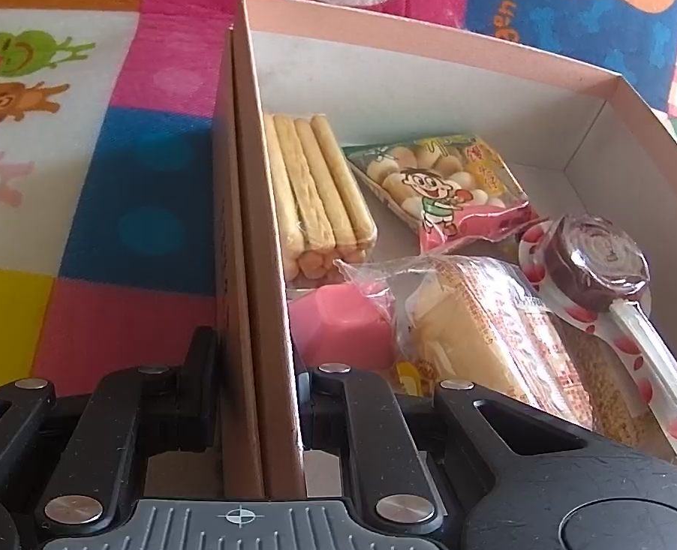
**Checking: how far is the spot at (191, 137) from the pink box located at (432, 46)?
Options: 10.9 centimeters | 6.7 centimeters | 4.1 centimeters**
10.9 centimeters

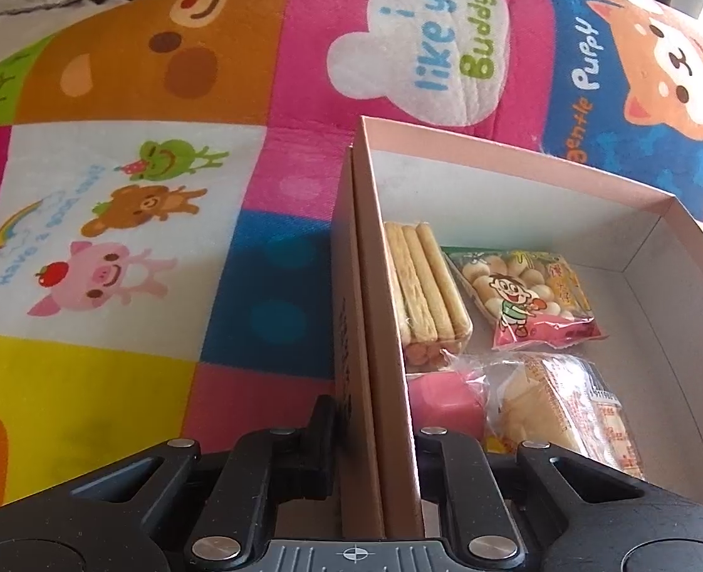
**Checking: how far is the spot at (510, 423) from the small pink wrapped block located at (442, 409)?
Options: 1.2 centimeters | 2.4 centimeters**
2.4 centimeters

